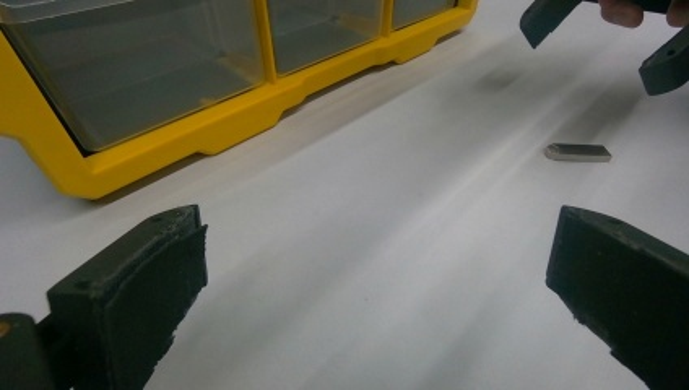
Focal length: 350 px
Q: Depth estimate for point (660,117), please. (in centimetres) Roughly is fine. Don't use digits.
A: Twenty-six centimetres.
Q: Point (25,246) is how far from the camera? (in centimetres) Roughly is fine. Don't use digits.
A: Eighteen centimetres.
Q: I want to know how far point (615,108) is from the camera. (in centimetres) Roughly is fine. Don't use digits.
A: Twenty-seven centimetres.
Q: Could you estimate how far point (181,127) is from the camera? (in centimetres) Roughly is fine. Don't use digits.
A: Twenty centimetres.
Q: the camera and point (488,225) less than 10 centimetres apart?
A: No.
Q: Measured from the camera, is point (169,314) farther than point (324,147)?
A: No.
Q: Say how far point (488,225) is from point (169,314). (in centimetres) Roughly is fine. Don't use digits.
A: Sixteen centimetres.
